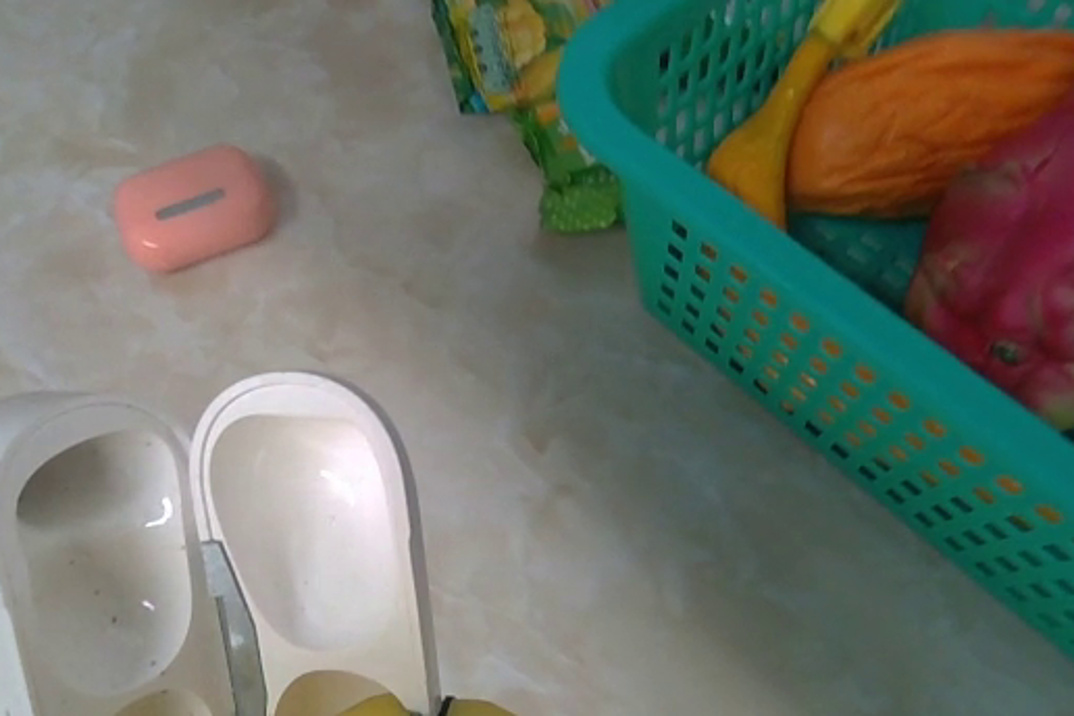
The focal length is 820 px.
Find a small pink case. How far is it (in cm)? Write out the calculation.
Position in the image: (202, 205)
Edge pixels: (122, 234), (266, 181)
Size in pixels = √((266 - 122)² + (234 - 181)²) = 153 px
Physical size ≈ 5.8 cm
Distance = focal length × physical size / size in pixels = 820 × 5.8 / 153 = 31.1 cm
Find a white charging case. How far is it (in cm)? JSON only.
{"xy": [173, 604], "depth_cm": 8.9}
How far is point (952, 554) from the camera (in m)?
0.259
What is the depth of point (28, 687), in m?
0.076
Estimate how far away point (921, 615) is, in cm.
26.0
